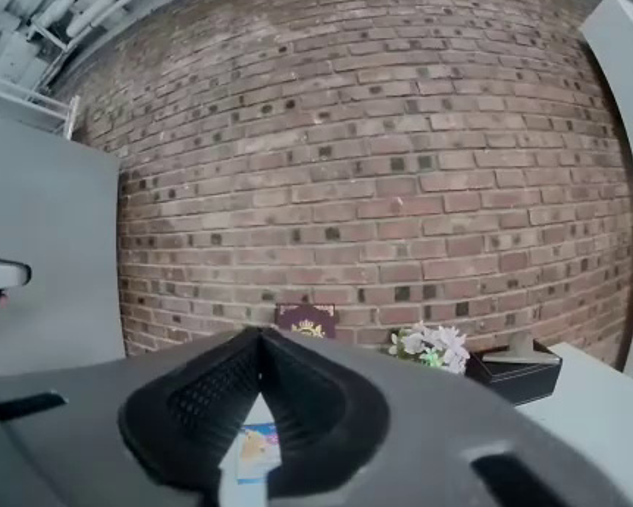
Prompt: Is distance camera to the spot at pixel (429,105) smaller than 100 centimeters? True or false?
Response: true

